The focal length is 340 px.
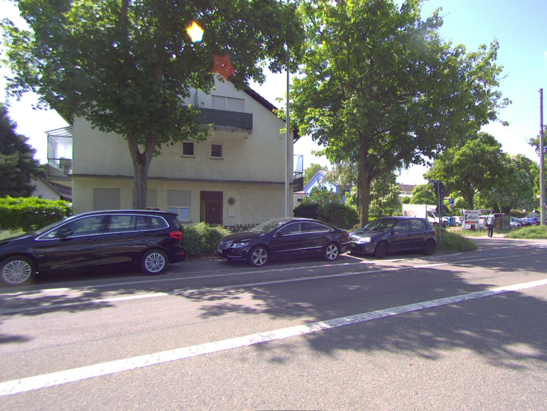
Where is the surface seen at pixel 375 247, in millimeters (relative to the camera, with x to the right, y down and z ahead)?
(3742, 1485, 12138)

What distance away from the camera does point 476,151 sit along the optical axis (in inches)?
1090

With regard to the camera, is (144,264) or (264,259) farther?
(264,259)

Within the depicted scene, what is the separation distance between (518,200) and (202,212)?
62427 millimetres

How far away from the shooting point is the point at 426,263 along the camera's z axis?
32.1ft

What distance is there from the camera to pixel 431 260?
10515mm

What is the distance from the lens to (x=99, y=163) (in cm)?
1804

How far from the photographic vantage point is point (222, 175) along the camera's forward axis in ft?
66.0

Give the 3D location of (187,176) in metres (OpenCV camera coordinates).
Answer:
(-4.58, -1.49, 18.31)

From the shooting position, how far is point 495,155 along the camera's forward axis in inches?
1114

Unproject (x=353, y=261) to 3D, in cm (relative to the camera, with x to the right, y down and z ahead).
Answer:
(255, 172, 1056)

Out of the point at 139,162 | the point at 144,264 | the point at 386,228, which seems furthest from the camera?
the point at 386,228

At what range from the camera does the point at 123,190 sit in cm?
1839

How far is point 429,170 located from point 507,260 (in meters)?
22.9

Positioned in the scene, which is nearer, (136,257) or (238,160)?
(136,257)

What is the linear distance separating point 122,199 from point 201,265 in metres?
10.7

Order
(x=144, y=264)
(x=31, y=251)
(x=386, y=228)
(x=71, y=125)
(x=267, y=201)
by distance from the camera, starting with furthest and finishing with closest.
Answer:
(x=267, y=201)
(x=71, y=125)
(x=386, y=228)
(x=144, y=264)
(x=31, y=251)

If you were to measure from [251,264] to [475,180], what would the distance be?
32489 millimetres

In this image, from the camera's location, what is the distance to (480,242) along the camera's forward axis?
58.1ft

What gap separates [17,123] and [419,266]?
4753 centimetres

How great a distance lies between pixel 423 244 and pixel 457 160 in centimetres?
1942

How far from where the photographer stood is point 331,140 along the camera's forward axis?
61.9 feet

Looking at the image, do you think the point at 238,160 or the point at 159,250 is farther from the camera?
the point at 238,160
